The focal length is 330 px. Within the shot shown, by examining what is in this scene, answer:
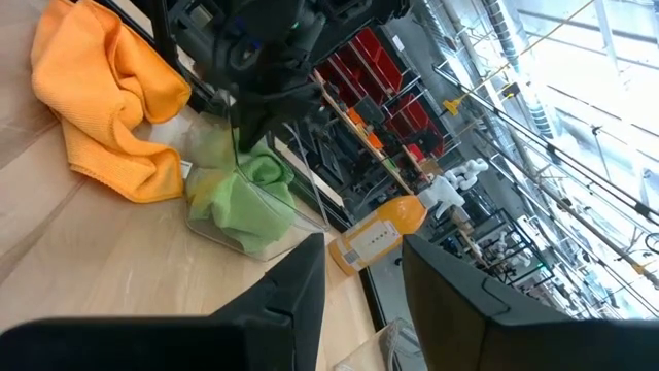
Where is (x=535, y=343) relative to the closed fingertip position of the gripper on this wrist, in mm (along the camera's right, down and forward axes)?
(18, 4, -63)

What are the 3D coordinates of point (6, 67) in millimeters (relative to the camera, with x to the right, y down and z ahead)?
(-293, -108, 297)

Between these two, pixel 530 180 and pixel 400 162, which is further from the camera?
pixel 530 180

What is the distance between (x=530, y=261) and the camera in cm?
457.6

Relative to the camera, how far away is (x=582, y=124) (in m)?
4.474

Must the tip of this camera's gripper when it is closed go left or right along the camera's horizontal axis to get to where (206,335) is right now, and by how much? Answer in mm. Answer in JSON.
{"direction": "left", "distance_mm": 24}

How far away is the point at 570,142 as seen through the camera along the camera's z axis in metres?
4.695

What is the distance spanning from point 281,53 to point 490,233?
16.214ft

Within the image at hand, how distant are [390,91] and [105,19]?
398.1cm

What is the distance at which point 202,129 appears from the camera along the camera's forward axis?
0.468 m

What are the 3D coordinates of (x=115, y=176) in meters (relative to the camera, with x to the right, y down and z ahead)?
(-0.198, -0.010, 0.303)

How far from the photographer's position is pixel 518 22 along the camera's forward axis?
14.020 feet

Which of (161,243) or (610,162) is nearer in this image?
(161,243)

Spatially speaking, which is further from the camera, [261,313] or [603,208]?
[603,208]

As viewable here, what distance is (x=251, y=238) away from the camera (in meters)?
0.387

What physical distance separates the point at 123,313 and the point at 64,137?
16.6 cm

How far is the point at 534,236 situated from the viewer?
4928 millimetres

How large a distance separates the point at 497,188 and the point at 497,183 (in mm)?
64

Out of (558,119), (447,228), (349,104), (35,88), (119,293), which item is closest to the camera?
(119,293)

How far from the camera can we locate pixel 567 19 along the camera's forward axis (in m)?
3.779

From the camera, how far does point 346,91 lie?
3.865m

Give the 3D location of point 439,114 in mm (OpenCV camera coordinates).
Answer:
(1470, -997, 4581)

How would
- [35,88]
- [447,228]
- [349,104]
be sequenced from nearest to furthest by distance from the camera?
1. [35,88]
2. [349,104]
3. [447,228]

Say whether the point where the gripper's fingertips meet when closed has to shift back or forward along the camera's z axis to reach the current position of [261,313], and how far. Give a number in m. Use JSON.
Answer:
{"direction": "back", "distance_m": 0.052}

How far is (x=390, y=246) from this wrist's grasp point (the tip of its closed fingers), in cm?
51.1

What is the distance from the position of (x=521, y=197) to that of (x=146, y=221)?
5.678 meters

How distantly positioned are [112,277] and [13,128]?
14.7 centimetres
